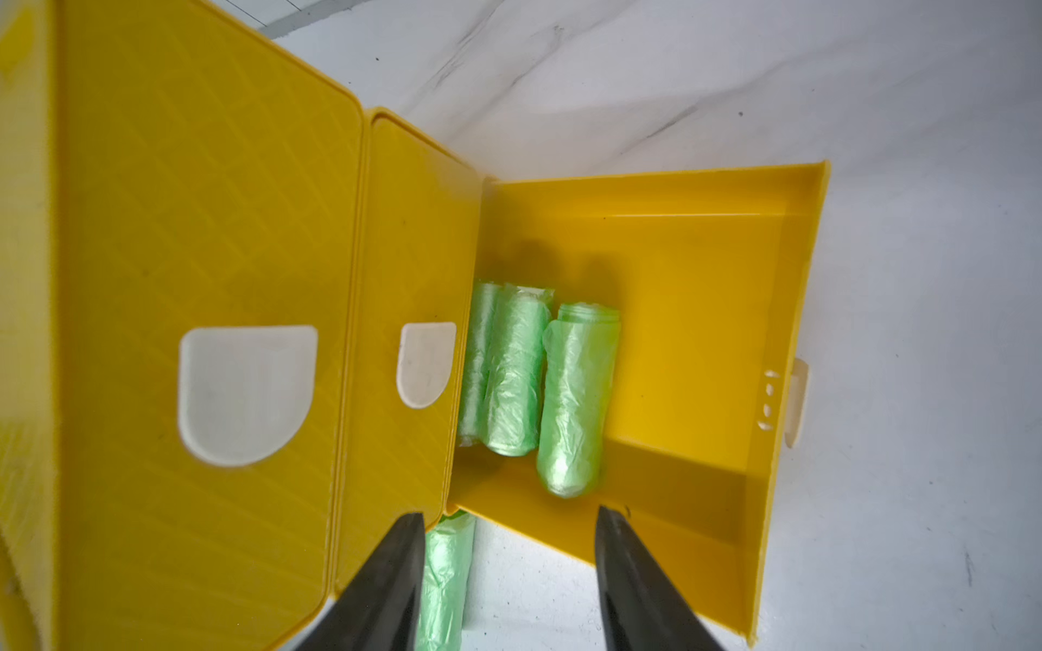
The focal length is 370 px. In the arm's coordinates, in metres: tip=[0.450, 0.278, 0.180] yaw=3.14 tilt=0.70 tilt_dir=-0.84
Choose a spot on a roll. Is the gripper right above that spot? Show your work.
Roll: at (580, 340)
Spot straight below the gripper: (632, 419)
Offset right in the picture ≈ -0.017 m
Offset up in the picture ≈ 0.048 m
Picture right, in the arm's axes = (cos(yaw), sin(yaw)) = (cos(3.14), sin(3.14)) = (-1.000, 0.002)
Picture up, in the arm's axes = (-sin(yaw), cos(yaw)) = (-0.002, -1.000)
Move = offset right · picture right + offset up · picture up = -0.017 · (-1.000, 0.002) + 0.048 · (-0.002, -1.000) = (0.017, -0.048) m
Goal = tip + move = (0.450, 0.278) + (0.017, -0.048) = (0.467, 0.230) m
Distance to move = √(0.017² + (-0.048)²) = 0.051 m
Lined up (within 0.02 m)? 0.051 ≥ 0.02, so no
